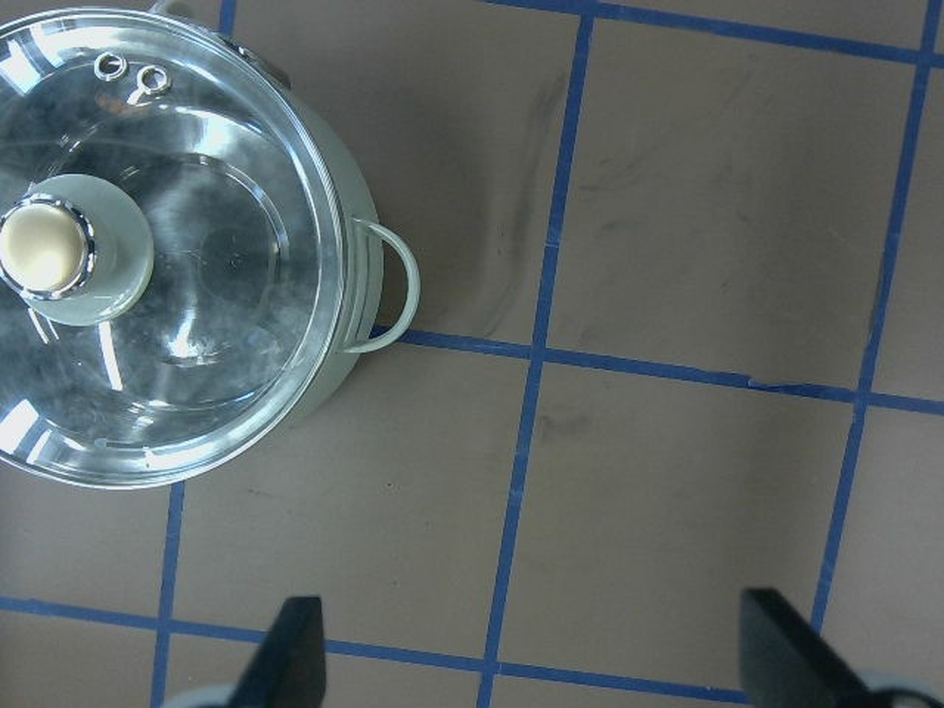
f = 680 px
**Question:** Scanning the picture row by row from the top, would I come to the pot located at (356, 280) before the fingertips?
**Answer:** Yes.

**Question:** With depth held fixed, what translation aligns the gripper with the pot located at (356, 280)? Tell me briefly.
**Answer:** Approximately 75 mm left and 78 mm up.

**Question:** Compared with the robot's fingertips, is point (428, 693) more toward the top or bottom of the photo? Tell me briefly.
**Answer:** Point (428, 693) is closer to the bottom edge than the robot's fingertips.

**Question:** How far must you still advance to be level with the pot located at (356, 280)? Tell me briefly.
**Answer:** 207 mm ahead.

